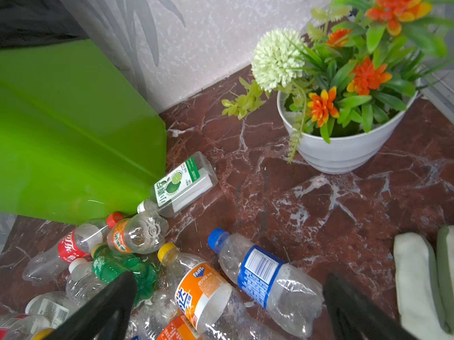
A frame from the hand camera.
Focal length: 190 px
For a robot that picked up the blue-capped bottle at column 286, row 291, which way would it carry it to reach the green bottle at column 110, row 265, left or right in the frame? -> Left
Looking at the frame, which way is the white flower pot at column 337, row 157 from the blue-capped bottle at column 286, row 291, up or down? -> Up
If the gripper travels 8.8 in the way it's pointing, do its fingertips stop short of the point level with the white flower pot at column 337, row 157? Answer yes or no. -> No
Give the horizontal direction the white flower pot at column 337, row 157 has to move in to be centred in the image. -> Left
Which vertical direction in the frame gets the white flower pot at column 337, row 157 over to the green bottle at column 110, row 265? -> Down
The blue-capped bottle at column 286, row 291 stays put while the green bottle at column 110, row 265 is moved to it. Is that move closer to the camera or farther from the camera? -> Closer
